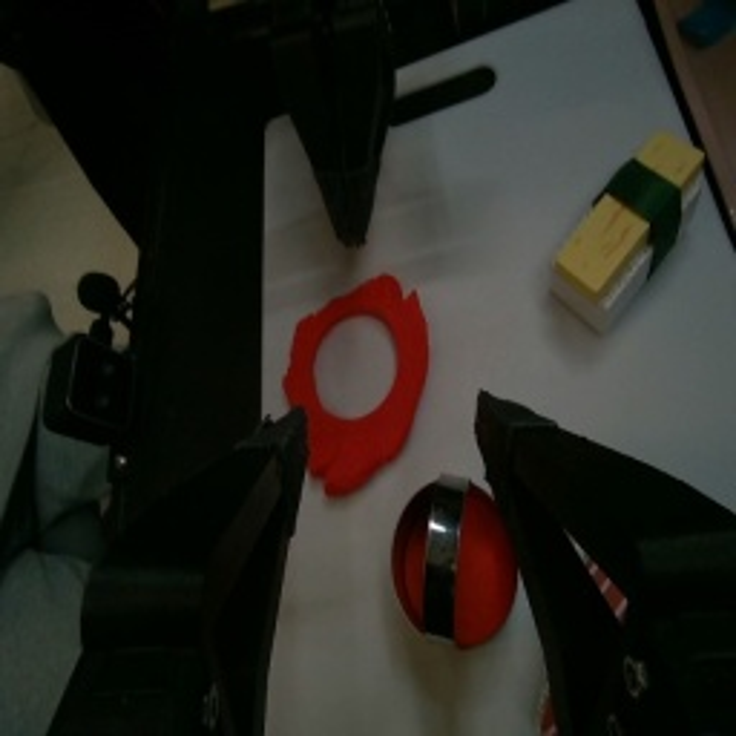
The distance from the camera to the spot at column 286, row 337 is 31 cm.
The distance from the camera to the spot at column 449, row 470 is 25 cm.
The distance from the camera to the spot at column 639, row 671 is 7 cm.
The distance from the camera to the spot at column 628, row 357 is 24 cm.
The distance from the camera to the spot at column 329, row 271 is 32 cm.
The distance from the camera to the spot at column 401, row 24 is 38 cm.
